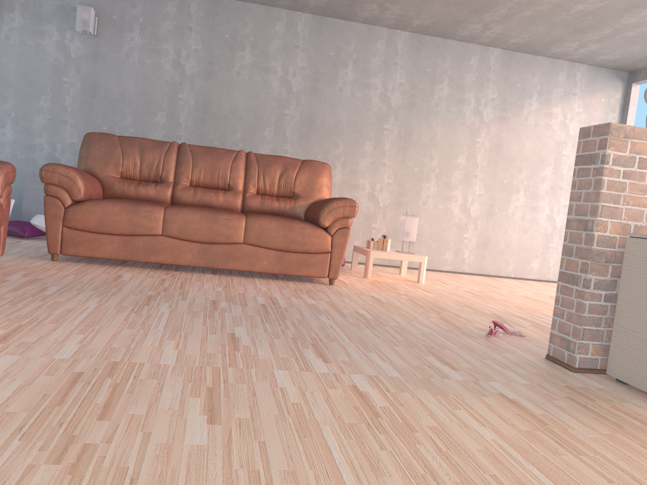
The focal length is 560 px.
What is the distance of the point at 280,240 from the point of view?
399 centimetres

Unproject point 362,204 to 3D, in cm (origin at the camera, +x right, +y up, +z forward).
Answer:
(42, 40, 591)

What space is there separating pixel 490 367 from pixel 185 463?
1469 mm

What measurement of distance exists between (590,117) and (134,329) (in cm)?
582

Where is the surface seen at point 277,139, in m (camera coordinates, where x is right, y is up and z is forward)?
(-0.46, 1.04, 5.68)

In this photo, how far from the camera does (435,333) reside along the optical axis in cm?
286

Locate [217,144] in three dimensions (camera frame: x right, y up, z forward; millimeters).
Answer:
(-1052, 970, 5569)

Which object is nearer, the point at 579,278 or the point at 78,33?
the point at 579,278

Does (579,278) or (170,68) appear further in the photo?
(170,68)

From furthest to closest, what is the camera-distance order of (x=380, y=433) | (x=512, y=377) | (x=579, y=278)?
(x=579, y=278) → (x=512, y=377) → (x=380, y=433)

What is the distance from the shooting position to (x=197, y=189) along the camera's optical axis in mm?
4493

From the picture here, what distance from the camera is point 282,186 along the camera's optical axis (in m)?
4.69

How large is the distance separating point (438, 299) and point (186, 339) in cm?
233

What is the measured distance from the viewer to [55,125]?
17.3 feet

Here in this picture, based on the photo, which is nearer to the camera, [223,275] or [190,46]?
[223,275]

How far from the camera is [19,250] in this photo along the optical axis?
4.09 m

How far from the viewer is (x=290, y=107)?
5675 mm

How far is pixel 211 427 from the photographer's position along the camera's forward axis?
1.40 meters

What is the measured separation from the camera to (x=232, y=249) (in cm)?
396

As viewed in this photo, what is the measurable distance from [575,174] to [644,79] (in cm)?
457

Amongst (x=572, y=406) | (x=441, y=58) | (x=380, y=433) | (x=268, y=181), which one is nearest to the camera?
(x=380, y=433)

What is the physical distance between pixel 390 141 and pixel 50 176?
3403mm

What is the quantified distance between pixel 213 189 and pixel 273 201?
1.67 feet
